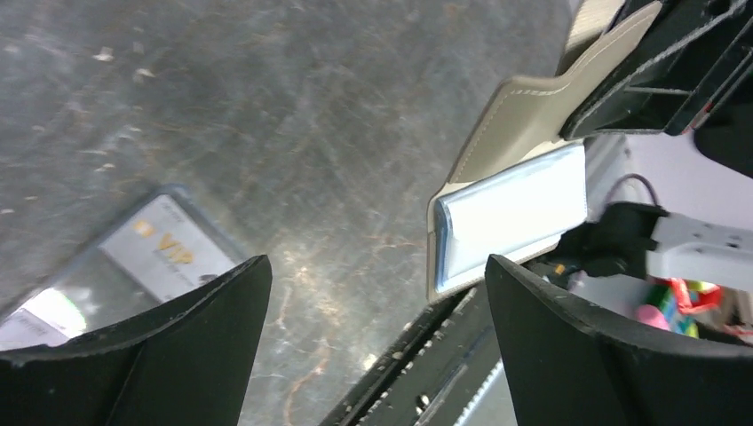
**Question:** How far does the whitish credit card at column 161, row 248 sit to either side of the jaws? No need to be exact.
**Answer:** left 16 cm

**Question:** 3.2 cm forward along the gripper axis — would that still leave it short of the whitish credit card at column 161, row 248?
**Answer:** yes

